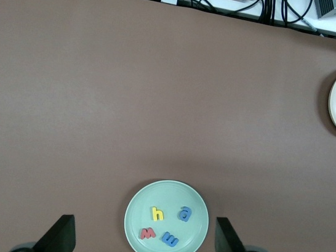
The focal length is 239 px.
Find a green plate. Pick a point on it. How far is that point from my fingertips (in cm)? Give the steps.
Where the fingertips would meet: pixel (145, 228), depth ≈ 16.4 cm
Green plate: pixel (138, 210), depth ≈ 57.3 cm
Forward = object depth - fingertip depth = 57.3 - 16.4 = 40.9 cm
Right of the fingertips ≈ -4.4 cm
Down from the fingertips ≈ 11.0 cm
Distance = sqrt(forward^2 + right^2 + down^2) = sqrt(40.9^2 + (-4.4)^2 + 11.0^2) = 42.6 cm
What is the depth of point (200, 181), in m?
0.592
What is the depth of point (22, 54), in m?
0.545
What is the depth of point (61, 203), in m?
0.559
